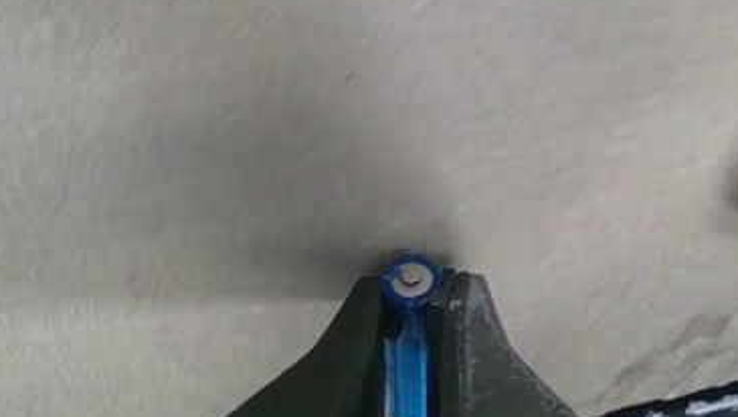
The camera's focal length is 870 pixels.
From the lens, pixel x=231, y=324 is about 15.4 centimetres away.
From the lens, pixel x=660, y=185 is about 15.1 centimetres away.
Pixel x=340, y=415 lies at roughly 8.9 centimetres from the camera.
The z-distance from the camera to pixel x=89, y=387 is 15.8 centimetres.
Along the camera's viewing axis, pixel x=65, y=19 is 10.7 centimetres out.
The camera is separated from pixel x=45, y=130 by 11.8 centimetres.
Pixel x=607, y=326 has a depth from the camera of 17.9 centimetres.
